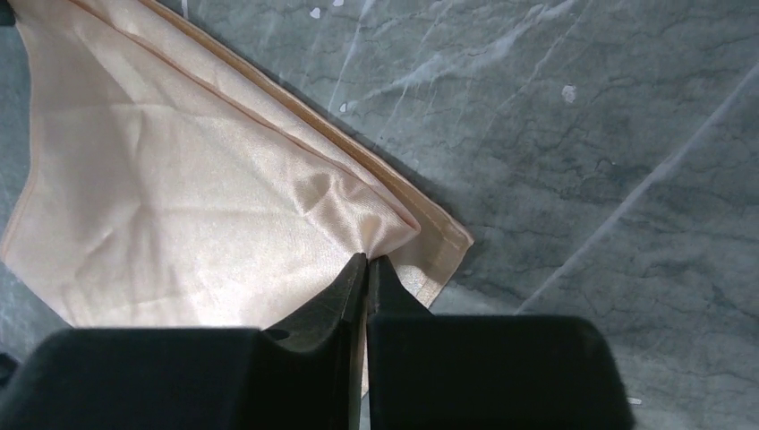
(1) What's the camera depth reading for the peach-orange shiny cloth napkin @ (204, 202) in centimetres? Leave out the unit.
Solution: 20.0
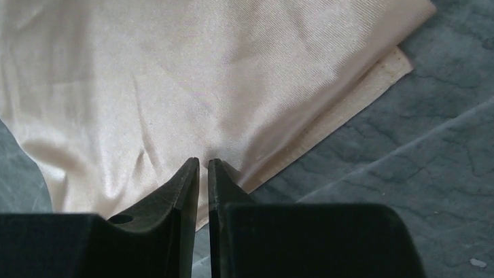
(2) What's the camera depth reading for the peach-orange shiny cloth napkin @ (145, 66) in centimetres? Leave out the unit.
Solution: 16.2
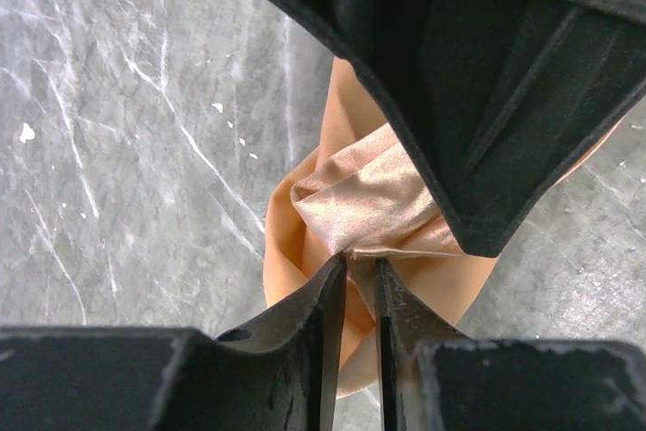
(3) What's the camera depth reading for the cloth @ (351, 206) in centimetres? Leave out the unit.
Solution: 13.1
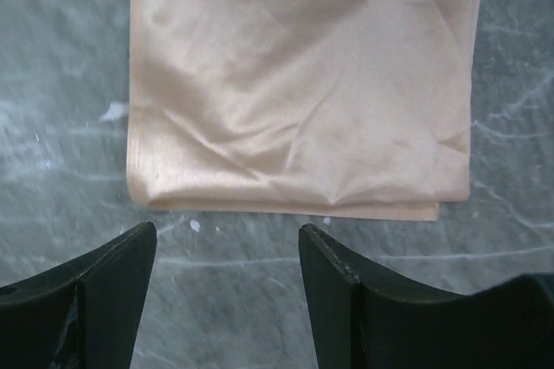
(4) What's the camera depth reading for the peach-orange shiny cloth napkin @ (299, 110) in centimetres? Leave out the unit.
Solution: 23.8
